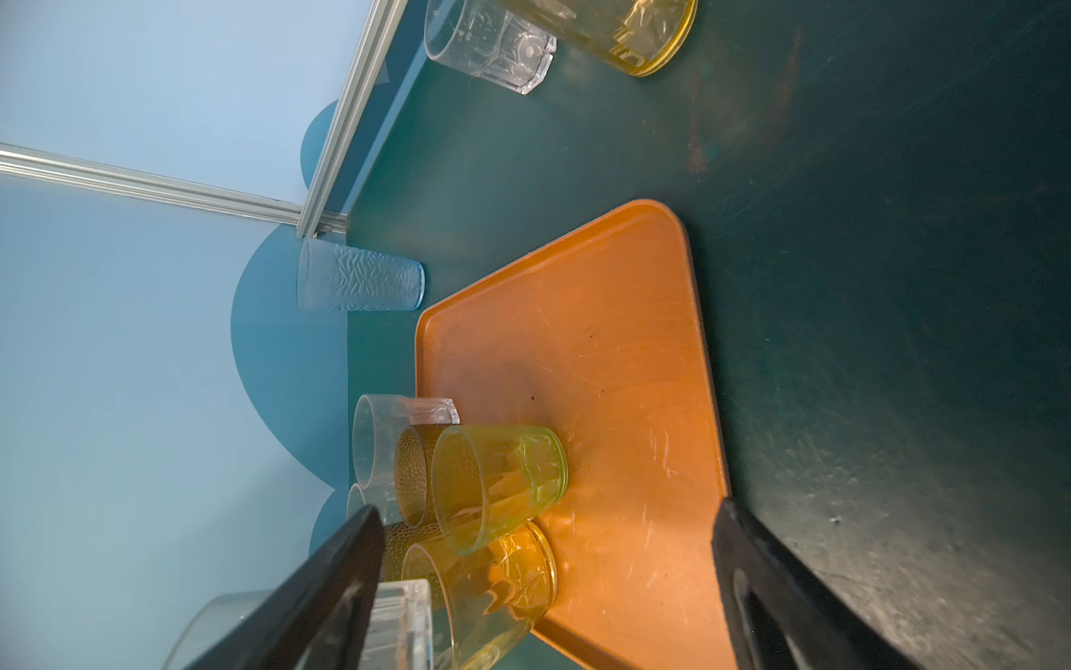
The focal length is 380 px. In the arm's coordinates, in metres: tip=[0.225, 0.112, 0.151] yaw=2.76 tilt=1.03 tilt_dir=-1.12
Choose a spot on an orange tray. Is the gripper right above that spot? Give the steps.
Orange tray: at (567, 345)
Going straight down, the gripper lands at: (758, 445)
Offset right in the image ≈ -0.130 m
Offset up in the image ≈ 0.051 m
Image right, in the arm's axes = (cos(yaw), sin(yaw)) = (cos(2.76), sin(2.76)) = (-0.928, 0.372)
Image up, in the arm's axes = (-sin(yaw), cos(yaw)) = (-0.372, -0.928)
Move = offset right × image right + offset up × image up = -0.130 × (-0.928, 0.372) + 0.051 × (-0.372, -0.928) = (0.102, -0.096) m
New position = tip + move = (0.225, 0.112) + (0.102, -0.096) = (0.327, 0.016) m
Length of the move = √(0.102² + (-0.096)²) = 0.140 m
Lined up (within 0.02 m)? 0.140 ≥ 0.02, so no
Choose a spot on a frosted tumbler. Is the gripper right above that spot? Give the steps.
Frosted tumbler: at (347, 277)
Going straight down, the gripper lands at: (758, 445)
Offset right in the image ≈ -0.402 m
Offset up in the image ≈ 0.134 m
Image right, in the arm's axes = (cos(yaw), sin(yaw)) = (cos(2.76), sin(2.76)) = (-0.928, 0.372)
Image up, in the arm's axes = (-sin(yaw), cos(yaw)) = (-0.372, -0.928)
Move = offset right × image right + offset up × image up = -0.402 × (-0.928, 0.372) + 0.134 × (-0.372, -0.928) = (0.323, -0.274) m
New position = tip + move = (0.225, 0.112) + (0.323, -0.274) = (0.548, -0.162) m
Length of the move = √(0.323² + (-0.274)²) = 0.424 m
Lined up (within 0.02 m)? 0.424 ≥ 0.02, so no
